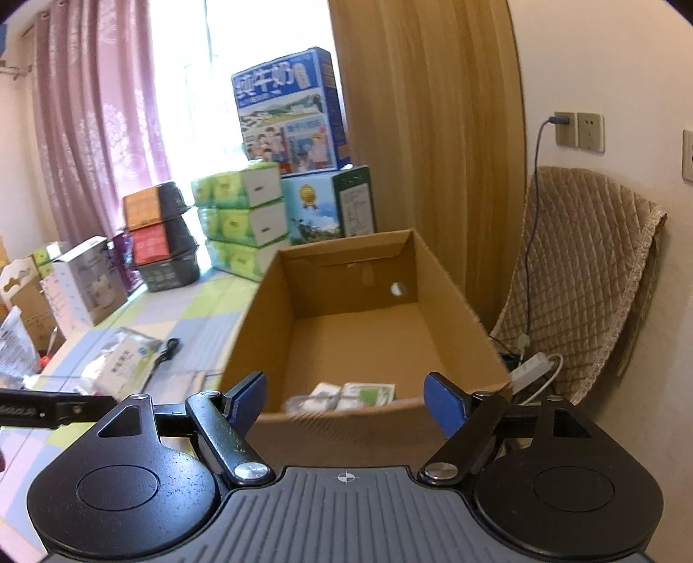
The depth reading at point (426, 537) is 4.0 cm.
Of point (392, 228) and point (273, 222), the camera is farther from point (392, 228).
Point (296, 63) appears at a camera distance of 53.6 cm.
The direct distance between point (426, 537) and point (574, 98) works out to 83.7 cm.
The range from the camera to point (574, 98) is 48.7 cm.
